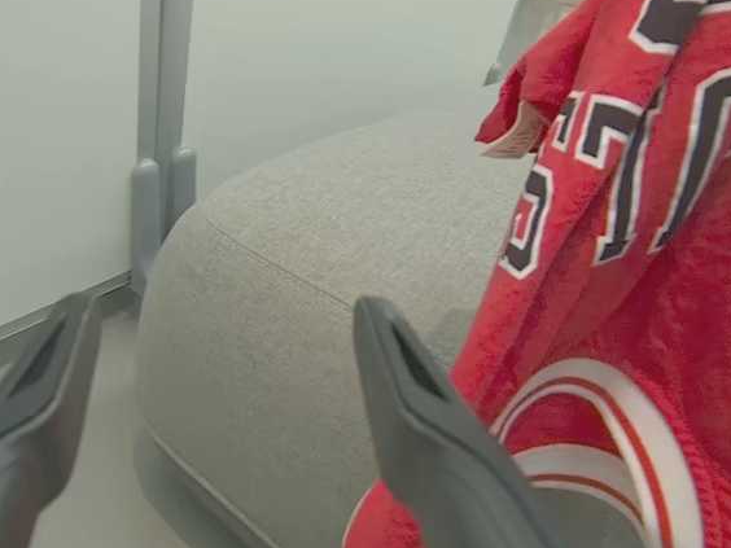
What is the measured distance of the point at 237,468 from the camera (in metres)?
0.48

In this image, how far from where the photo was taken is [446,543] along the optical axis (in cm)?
7.7

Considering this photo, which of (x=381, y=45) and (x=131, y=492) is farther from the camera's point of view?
(x=381, y=45)

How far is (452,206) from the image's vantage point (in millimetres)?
507

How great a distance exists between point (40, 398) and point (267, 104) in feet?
2.92

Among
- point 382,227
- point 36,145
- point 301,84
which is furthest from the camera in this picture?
point 301,84

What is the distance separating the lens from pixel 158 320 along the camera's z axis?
502mm

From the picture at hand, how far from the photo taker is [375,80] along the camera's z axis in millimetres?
1138

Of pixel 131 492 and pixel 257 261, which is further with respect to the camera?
pixel 131 492

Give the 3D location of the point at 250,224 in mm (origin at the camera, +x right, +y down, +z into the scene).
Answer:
(-85, -38, 476)

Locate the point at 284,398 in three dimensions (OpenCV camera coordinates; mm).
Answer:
(-54, 85, 434)

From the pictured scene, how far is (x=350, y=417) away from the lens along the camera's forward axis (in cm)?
40.9

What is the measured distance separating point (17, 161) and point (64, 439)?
0.63m

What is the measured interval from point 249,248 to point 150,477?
1.092ft

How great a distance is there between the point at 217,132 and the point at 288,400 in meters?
0.53

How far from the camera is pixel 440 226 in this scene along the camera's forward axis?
483 millimetres

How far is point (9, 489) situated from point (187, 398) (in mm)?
451

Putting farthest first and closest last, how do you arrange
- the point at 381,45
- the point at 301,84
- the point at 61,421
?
the point at 381,45 > the point at 301,84 > the point at 61,421

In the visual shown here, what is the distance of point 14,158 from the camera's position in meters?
0.59

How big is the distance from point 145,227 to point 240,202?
1.142 ft

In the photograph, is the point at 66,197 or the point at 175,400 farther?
the point at 66,197

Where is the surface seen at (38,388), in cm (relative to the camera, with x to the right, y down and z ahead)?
(-4.2, 1.5, 7.6)

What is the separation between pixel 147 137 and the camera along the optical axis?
29.29 inches
